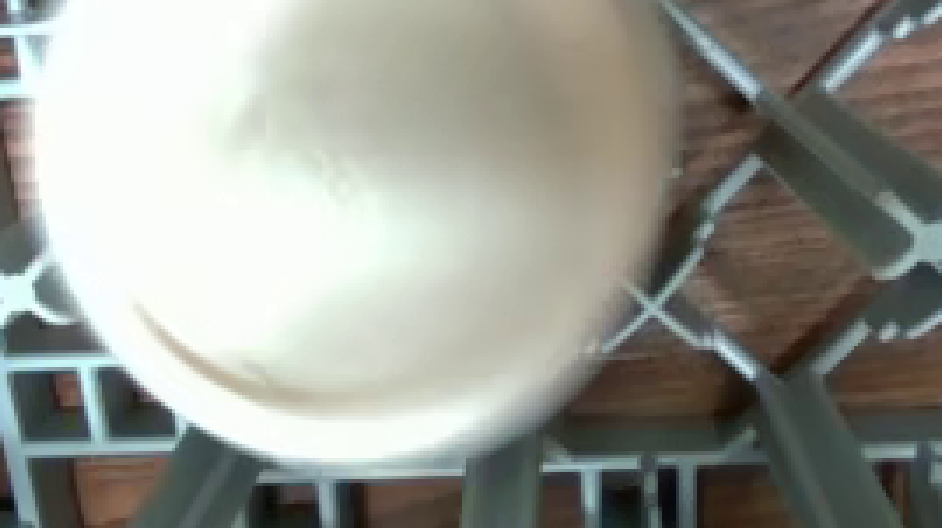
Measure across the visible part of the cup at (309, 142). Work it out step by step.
Real span ≈ 5.6 cm
Endpoints: (43, 66), (655, 241)
Span in the image = sqrt((655 - 43)^2 + (241 - 66)^2) = 637 px
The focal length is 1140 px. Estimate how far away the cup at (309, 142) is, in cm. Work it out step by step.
Distance = focal length * real span / span in the image = 1140 * 5.6 / 637 = 10.0 cm
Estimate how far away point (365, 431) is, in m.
0.108
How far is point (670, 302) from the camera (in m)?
0.214
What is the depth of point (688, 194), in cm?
21.1
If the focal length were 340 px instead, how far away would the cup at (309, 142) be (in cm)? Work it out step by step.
Distance = focal length * real span / span in the image = 340 * 5.6 / 637 = 3.0 cm
